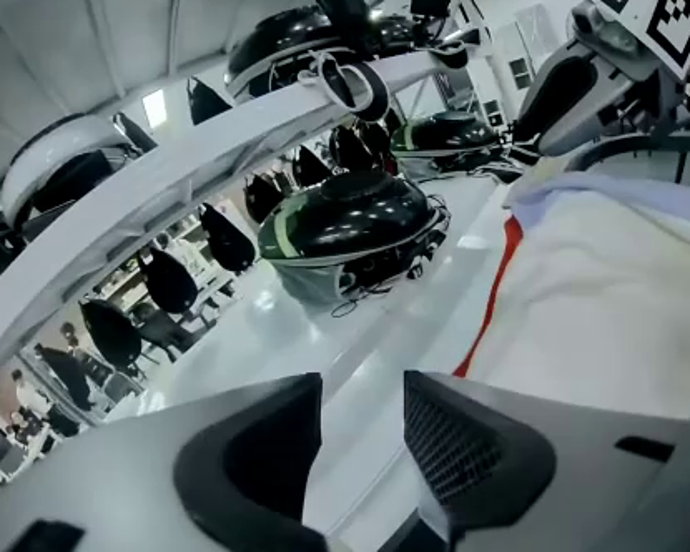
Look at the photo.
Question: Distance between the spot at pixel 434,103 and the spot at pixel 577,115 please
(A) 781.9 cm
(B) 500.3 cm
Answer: B

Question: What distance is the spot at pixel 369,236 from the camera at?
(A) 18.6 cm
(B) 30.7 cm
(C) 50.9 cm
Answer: C

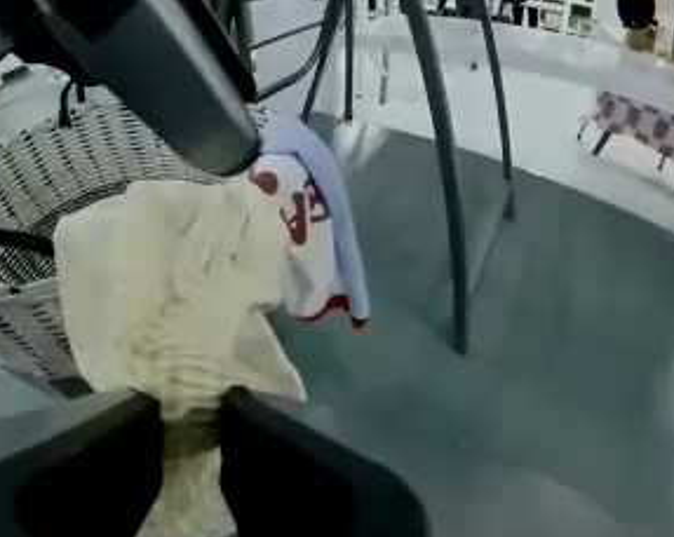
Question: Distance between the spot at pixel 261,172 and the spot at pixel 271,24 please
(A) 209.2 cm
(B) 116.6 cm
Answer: B

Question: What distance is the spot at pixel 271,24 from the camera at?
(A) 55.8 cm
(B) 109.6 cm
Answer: B

